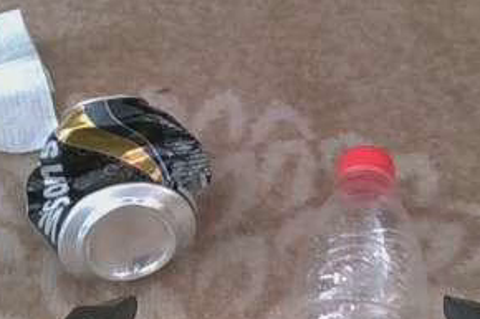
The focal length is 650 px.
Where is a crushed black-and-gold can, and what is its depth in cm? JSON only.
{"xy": [120, 179], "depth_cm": 31.9}
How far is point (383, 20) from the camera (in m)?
0.51
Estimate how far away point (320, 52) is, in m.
0.48
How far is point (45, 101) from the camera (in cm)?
41.4
